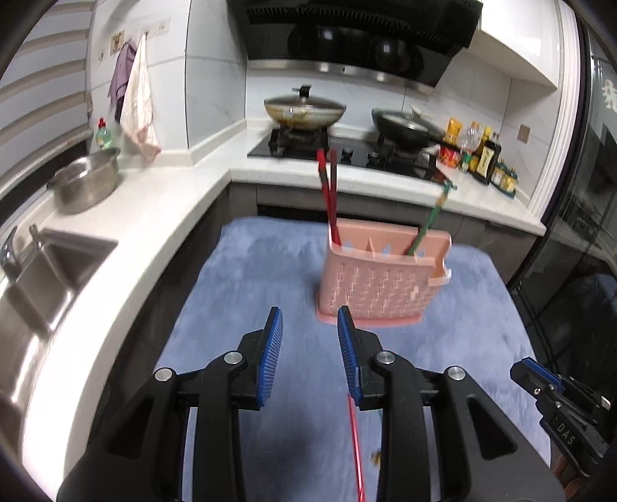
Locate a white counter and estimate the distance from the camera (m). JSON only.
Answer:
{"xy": [135, 216], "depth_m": 0.423}

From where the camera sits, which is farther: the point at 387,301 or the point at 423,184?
the point at 423,184

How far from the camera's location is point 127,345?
10.78 inches

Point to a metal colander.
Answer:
(85, 184)

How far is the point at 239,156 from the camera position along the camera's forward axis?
2.367 feet

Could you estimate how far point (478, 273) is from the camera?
472 millimetres

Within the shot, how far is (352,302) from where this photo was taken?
12.81 inches

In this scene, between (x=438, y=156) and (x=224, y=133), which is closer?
(x=224, y=133)

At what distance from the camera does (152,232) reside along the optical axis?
0.388 metres

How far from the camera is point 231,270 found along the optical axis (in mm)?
417

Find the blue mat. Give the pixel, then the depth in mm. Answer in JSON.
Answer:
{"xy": [270, 270], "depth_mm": 429}

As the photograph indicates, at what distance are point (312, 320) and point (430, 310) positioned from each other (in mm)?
219

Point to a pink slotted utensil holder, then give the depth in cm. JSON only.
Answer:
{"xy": [380, 278], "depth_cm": 28.8}

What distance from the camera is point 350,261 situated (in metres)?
0.275

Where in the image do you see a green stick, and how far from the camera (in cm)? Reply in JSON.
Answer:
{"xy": [430, 221], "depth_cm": 29.6}

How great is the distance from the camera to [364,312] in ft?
1.111

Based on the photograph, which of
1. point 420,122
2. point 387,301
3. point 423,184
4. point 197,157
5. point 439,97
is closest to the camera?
point 387,301

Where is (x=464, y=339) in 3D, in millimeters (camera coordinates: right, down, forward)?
(279, 158, 337)

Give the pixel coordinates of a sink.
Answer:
(42, 278)

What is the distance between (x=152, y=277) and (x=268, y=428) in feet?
0.969

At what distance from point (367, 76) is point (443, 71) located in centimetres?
36.4

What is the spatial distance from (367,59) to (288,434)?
1217 mm

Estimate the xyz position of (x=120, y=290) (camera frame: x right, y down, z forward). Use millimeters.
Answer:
(-288, 61, 275)
